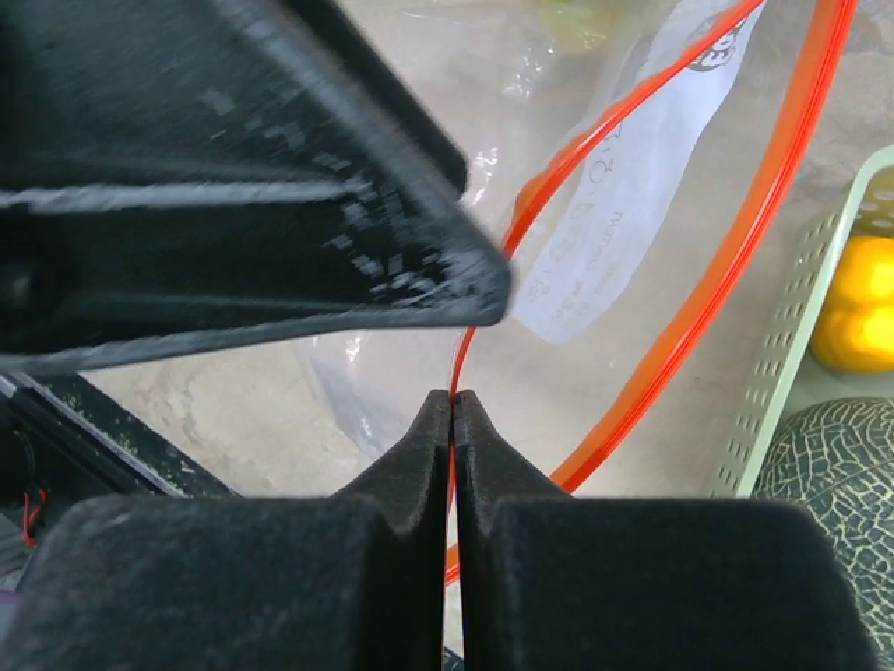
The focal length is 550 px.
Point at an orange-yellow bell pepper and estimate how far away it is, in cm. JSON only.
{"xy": [852, 341], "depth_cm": 23.6}
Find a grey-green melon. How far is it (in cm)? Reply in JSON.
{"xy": [830, 460], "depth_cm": 21.7}
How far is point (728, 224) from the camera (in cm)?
31.5
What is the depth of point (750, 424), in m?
0.260
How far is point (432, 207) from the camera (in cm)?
8.2
